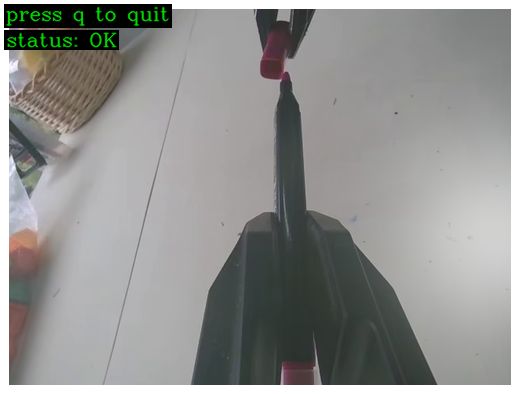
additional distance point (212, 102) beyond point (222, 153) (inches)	1.9
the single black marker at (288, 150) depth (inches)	3.9
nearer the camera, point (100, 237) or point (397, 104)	point (397, 104)
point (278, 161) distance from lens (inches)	3.9
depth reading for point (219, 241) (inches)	7.9
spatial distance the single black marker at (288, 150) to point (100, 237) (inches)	10.4
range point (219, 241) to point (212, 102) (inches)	5.9
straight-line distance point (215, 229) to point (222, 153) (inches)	2.6
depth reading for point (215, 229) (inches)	8.1
